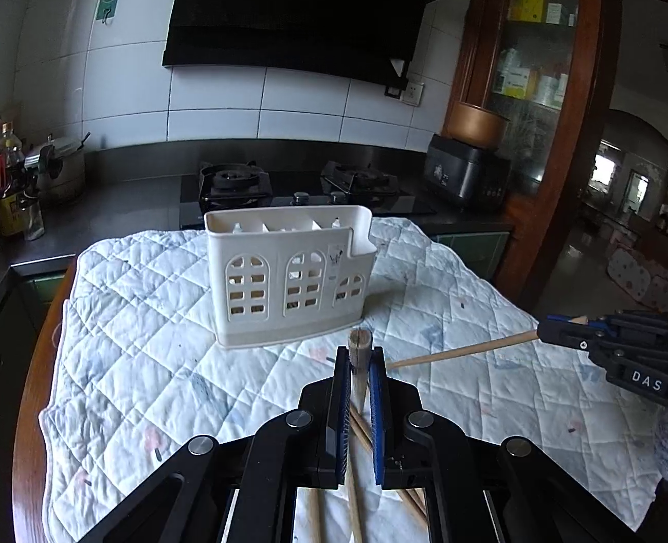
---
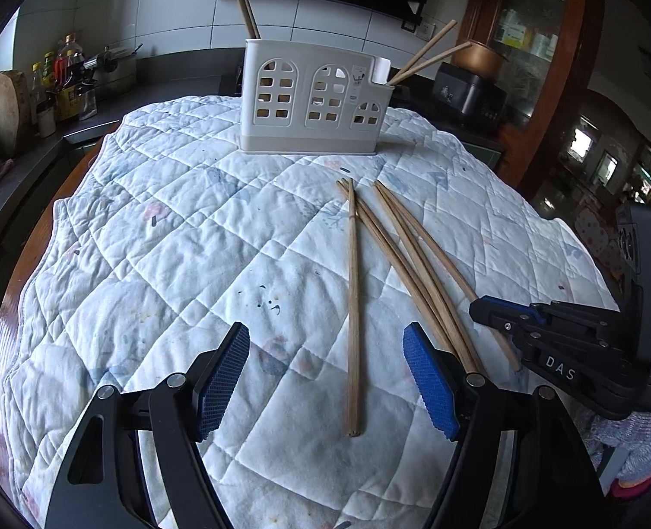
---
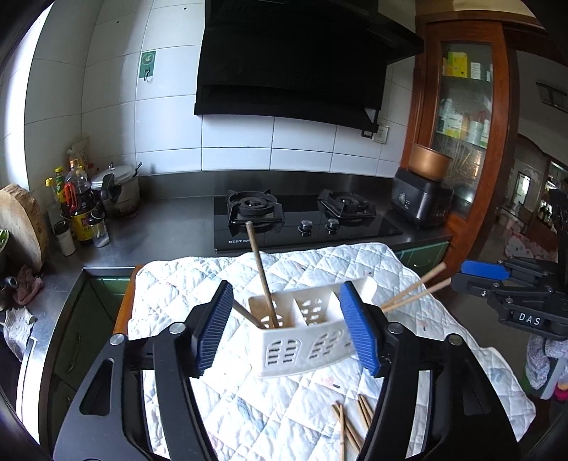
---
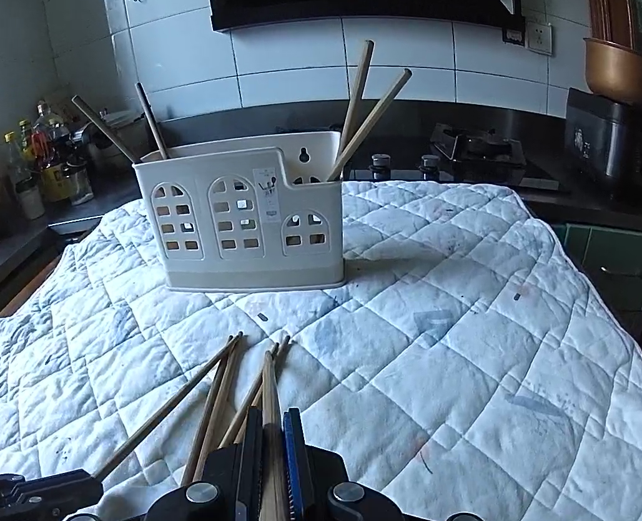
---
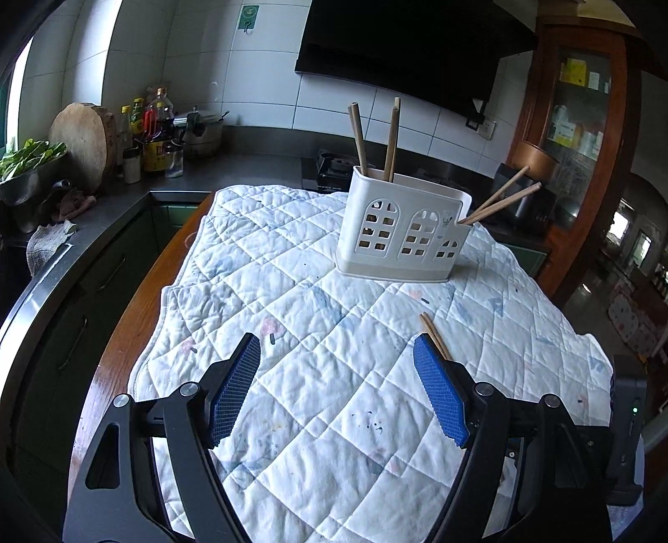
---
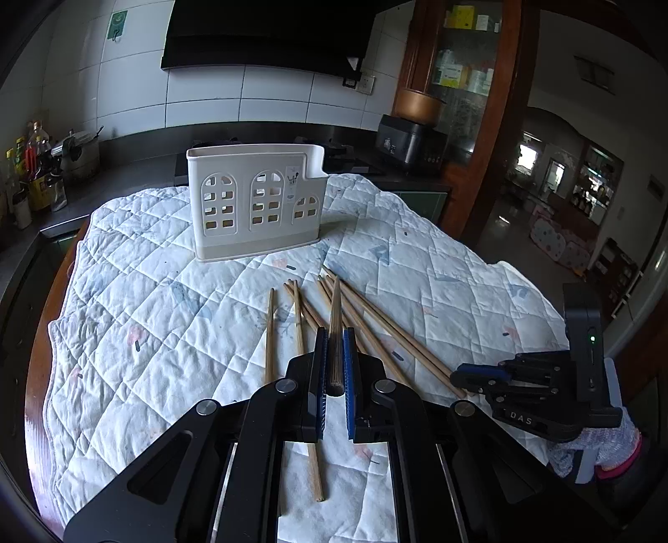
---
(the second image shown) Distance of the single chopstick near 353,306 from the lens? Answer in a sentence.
From the lens, the single chopstick near 353,306 is about 0.170m away.
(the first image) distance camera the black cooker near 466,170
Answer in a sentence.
The camera sees the black cooker near 466,170 at a depth of 0.962m.
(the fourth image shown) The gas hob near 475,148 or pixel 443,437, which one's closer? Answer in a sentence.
Of the two, pixel 443,437 and the gas hob near 475,148, the one nearest the camera is pixel 443,437.
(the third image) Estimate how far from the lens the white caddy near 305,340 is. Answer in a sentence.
Relative to the camera, the white caddy near 305,340 sits at a depth of 0.248m.
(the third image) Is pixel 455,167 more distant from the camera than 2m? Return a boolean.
false
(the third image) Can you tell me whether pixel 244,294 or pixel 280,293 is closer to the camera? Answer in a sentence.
Out of pixel 244,294 and pixel 280,293, closest to the camera is pixel 280,293.
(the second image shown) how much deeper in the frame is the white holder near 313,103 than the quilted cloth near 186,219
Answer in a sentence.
Subtracting the depth of the quilted cloth near 186,219 from that of the white holder near 313,103 gives 0.067m.
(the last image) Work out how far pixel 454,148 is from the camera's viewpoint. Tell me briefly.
In camera coordinates, pixel 454,148 has a depth of 1.091m.
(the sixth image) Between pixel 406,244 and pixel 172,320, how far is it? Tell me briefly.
The 3D distance between pixel 172,320 and pixel 406,244 comes to 0.392m.
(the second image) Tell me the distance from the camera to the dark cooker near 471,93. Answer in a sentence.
Seen from the camera, the dark cooker near 471,93 lies at a depth of 0.742m.
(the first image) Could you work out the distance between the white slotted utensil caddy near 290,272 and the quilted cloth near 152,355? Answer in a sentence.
The straight-line distance between the white slotted utensil caddy near 290,272 and the quilted cloth near 152,355 is 0.192m.
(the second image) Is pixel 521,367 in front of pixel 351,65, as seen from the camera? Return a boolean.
true
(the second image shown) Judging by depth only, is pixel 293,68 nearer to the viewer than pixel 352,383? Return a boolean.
false
